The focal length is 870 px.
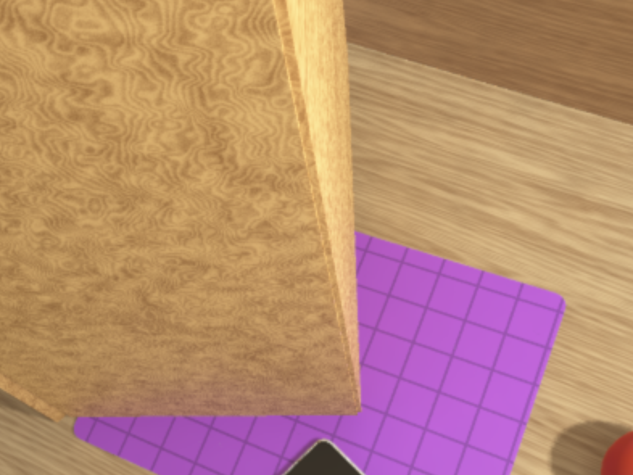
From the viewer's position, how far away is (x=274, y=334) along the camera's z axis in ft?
1.859

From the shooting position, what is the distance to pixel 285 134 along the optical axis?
1.108 ft

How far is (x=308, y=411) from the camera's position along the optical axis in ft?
2.526

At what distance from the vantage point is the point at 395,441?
2.528 feet

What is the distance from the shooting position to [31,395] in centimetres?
72.2

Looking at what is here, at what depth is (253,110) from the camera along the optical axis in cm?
32.1

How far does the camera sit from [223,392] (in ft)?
2.323

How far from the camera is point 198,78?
0.301m
